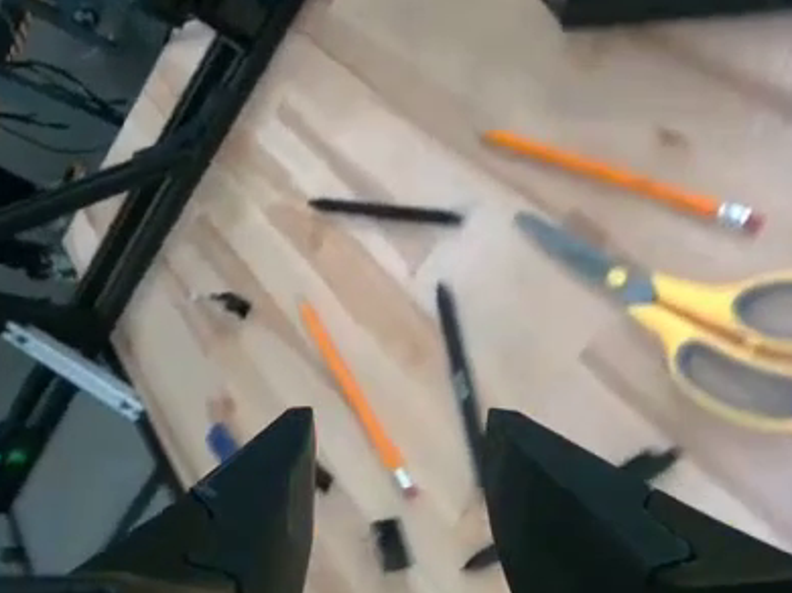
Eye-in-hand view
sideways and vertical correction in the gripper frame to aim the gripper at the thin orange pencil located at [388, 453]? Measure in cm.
Right 1.7 centimetres, down 18.5 centimetres
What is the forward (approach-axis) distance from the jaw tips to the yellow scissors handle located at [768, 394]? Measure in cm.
Approx. 18.9 centimetres
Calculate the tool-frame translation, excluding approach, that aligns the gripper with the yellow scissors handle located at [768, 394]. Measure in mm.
Right 191 millimetres, down 86 millimetres
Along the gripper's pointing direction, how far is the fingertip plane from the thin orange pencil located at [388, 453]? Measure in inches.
Approx. 11.7 inches
